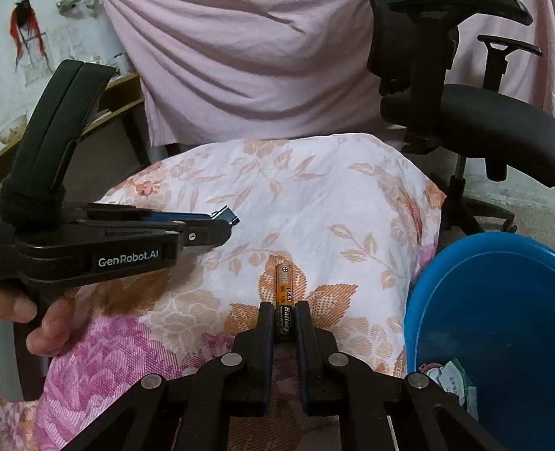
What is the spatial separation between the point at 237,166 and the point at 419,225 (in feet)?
0.60

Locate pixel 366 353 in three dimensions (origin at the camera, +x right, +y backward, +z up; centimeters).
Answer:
(3.9, -10.0, -5.6)

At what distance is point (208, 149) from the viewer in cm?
30.2

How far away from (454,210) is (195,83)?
3.477ft

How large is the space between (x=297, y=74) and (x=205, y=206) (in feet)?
2.65

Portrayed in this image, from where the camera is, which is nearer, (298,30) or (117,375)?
(117,375)

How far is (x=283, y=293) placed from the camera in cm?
12.6

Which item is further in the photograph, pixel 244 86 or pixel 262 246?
pixel 244 86

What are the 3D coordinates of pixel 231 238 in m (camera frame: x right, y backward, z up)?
(-0.032, -0.178, -0.009)

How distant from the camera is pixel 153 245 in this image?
0.11m

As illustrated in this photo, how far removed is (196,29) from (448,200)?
109.4cm

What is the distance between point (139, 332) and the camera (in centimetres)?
12.4

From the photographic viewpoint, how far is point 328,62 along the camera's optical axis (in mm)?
760

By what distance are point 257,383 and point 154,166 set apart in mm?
317

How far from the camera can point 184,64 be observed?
88.8cm

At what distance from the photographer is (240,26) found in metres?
0.74

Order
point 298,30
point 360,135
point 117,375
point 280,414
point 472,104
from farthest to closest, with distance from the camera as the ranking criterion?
1. point 298,30
2. point 472,104
3. point 360,135
4. point 117,375
5. point 280,414

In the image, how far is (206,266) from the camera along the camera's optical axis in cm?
16.3

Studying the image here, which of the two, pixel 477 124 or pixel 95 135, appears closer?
pixel 477 124

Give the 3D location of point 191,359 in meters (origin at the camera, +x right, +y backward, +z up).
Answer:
(-0.042, -0.108, -0.064)

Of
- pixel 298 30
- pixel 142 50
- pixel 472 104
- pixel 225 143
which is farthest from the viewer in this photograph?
pixel 142 50

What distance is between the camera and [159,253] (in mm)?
110

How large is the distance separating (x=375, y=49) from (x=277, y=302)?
524 millimetres
